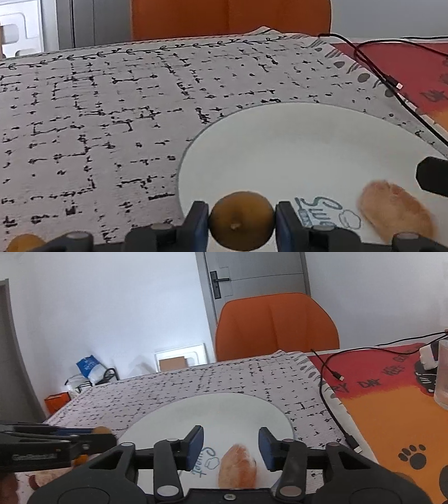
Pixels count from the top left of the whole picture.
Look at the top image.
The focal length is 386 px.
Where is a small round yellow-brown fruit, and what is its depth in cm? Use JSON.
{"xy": [240, 224], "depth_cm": 13.6}
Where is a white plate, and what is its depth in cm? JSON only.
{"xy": [300, 146], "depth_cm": 30.4}
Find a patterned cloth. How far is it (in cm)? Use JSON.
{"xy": [42, 126], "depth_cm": 30.7}
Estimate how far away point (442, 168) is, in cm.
16.6
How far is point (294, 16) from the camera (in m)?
0.847
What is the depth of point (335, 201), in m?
0.270
